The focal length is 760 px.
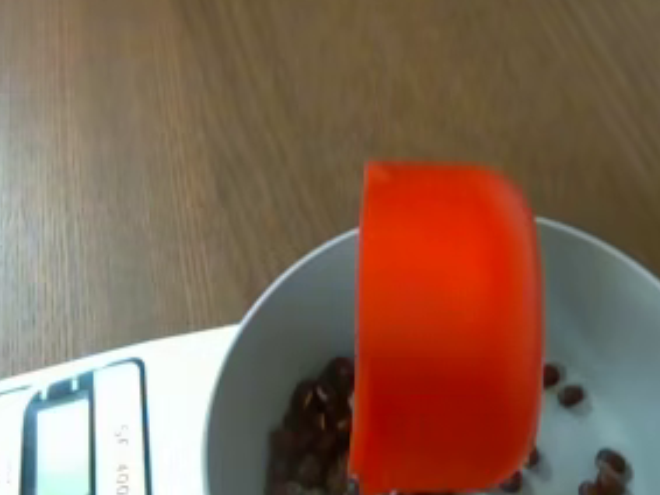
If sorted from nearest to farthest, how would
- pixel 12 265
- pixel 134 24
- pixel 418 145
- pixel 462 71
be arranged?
1. pixel 12 265
2. pixel 418 145
3. pixel 462 71
4. pixel 134 24

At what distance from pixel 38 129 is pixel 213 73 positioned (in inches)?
3.29

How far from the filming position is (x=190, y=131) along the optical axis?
0.343 m

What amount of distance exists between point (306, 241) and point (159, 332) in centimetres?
6.7

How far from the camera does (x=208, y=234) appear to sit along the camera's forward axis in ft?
1.016

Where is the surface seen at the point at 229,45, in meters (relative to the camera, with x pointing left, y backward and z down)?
(0.049, -0.376, -0.099)

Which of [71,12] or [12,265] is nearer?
[12,265]

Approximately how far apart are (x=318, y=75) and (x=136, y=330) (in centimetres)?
15.0

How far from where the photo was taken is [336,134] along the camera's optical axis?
33.7cm

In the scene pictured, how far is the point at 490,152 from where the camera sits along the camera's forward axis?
0.327m

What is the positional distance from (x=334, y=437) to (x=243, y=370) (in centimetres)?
3.4

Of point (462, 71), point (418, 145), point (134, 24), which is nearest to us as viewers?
point (418, 145)

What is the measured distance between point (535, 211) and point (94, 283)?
178 mm

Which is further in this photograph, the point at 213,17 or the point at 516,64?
the point at 213,17

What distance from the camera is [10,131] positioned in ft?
1.152

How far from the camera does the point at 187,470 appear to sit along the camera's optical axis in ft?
0.752

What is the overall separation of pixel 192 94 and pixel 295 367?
19.6 centimetres

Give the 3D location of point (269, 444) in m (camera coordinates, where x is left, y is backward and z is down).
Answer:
(0.015, -0.189, 0.049)

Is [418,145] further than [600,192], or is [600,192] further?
[418,145]

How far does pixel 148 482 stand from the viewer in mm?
230

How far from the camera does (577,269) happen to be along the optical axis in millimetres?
195

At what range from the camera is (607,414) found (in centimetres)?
20.7

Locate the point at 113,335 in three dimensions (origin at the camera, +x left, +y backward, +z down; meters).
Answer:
(0.080, -0.286, 0.033)
